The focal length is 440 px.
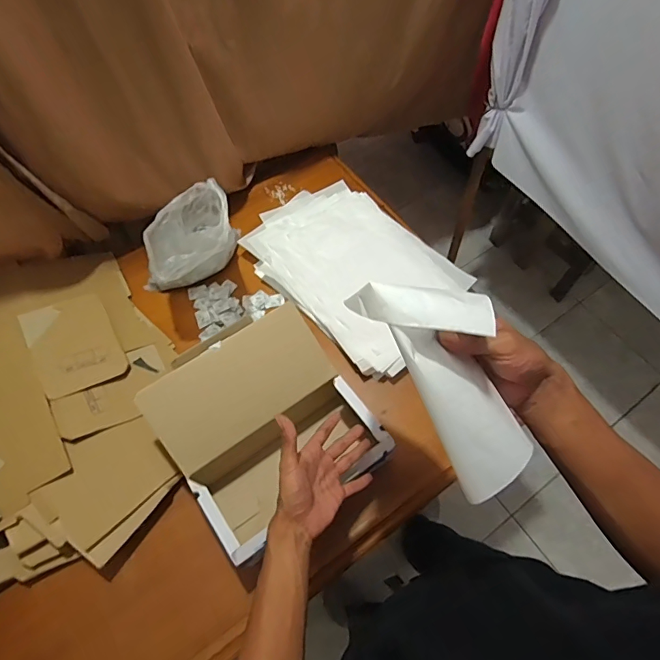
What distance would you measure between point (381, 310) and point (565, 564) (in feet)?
4.511

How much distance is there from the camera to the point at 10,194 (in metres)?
0.760

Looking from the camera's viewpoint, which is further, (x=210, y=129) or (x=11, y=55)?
(x=210, y=129)

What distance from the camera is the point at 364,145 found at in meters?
2.020

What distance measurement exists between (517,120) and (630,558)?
3.022 feet

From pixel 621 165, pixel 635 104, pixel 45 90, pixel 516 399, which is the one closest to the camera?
pixel 516 399

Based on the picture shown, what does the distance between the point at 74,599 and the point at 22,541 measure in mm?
119

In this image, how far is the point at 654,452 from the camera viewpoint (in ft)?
4.845

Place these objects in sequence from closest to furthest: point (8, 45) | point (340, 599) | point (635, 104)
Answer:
point (8, 45), point (635, 104), point (340, 599)

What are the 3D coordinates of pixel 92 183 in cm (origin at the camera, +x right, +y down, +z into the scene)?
(-43.1, -26.5, 80.7)

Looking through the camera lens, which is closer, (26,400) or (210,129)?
(26,400)

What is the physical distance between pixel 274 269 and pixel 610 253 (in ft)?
2.461

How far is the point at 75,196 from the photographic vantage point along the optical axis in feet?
2.650

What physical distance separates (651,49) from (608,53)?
0.080 m

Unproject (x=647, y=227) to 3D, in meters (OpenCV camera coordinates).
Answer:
(0.657, -0.210, 0.910)

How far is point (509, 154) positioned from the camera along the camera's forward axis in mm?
1050

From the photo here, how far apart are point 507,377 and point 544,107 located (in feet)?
2.724

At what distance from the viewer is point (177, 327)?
2.908ft

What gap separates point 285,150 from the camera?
3.437ft

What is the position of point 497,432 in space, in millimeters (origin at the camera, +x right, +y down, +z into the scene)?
(129, 79, 340)

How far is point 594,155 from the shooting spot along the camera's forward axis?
92.6cm

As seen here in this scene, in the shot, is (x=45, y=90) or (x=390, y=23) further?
(x=390, y=23)

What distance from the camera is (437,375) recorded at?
331 millimetres
